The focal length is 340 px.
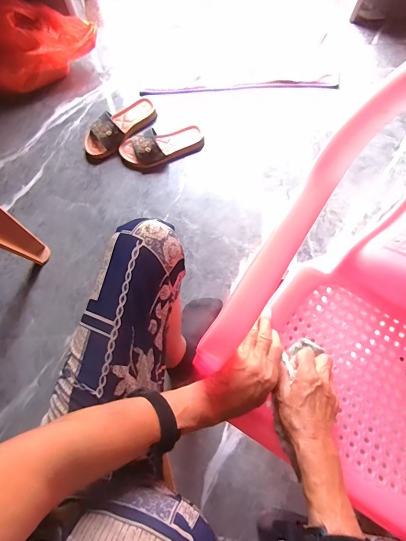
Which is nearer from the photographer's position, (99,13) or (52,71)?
(52,71)

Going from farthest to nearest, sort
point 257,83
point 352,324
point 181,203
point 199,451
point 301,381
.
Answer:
point 257,83 → point 181,203 → point 199,451 → point 352,324 → point 301,381

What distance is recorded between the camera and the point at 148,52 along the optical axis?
41.61 inches

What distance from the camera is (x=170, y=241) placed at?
44.7 cm

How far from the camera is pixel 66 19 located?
913 millimetres

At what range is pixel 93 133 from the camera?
0.89 m

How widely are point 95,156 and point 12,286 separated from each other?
39.0 cm

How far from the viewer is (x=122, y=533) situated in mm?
313

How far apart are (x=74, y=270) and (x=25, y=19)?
0.68 metres

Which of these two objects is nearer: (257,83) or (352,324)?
(352,324)

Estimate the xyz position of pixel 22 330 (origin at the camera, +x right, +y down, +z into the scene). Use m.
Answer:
(-0.424, 0.141, 0.802)

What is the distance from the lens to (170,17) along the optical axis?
1093 mm

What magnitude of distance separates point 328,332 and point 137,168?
25.31 inches

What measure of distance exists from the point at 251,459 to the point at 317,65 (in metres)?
1.06

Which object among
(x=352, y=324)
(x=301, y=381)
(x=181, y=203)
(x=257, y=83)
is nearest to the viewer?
(x=301, y=381)

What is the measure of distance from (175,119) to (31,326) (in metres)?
0.66

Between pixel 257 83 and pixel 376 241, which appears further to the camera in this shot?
pixel 257 83

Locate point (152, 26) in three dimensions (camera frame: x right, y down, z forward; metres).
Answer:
(-0.159, -0.776, 1.086)

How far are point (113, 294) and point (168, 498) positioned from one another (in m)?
0.23

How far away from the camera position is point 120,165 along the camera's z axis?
0.91 metres

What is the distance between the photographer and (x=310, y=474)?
14.61 inches

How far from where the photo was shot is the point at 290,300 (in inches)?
19.89

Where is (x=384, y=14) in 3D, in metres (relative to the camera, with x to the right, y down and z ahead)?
(0.544, -0.770, 1.025)
